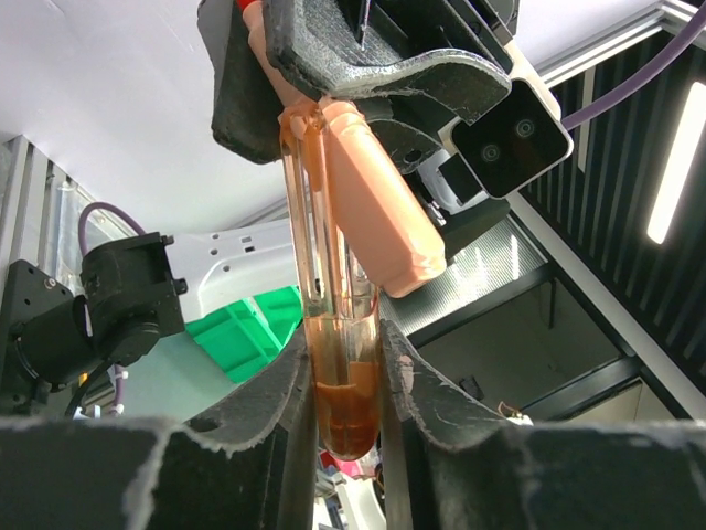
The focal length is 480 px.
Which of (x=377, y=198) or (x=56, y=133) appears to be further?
(x=56, y=133)

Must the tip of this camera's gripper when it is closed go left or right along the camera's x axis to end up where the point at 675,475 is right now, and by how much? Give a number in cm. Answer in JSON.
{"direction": "right", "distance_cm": 2.3}

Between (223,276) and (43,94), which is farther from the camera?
(43,94)

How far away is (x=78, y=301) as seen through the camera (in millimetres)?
399

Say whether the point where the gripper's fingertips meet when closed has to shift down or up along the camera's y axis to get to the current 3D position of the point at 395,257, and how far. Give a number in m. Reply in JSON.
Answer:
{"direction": "up", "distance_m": 0.021}

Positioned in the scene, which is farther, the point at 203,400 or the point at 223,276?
the point at 203,400

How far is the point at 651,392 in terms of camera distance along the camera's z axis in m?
3.948

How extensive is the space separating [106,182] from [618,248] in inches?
166.69

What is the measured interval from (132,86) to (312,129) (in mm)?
578

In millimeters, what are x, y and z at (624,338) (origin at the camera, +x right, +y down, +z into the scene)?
(2324, 627, 4040)

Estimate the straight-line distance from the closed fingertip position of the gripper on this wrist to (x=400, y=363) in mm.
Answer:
49

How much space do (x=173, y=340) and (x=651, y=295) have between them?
4194mm

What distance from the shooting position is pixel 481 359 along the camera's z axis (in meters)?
4.678

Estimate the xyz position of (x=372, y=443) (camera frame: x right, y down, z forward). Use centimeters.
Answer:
(0.5, 4.5, 11.9)

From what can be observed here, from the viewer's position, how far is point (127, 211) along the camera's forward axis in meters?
0.702

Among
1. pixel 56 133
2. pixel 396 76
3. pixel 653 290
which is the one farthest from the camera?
pixel 653 290

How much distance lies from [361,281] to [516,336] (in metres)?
4.851

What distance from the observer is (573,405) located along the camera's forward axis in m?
4.069

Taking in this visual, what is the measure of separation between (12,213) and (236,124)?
0.506 metres

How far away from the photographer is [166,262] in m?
0.388

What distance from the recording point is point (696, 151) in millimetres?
2871

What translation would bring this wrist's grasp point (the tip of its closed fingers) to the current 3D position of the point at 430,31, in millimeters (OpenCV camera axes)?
(27, -97, 10)

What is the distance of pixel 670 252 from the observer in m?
3.479

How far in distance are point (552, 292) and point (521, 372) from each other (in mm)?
895

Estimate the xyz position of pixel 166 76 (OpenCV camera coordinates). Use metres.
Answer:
(-0.229, -0.230, 0.583)

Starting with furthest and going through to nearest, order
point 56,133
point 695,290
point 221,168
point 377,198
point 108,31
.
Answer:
point 695,290, point 221,168, point 56,133, point 108,31, point 377,198

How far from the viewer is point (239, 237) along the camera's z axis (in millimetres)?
413
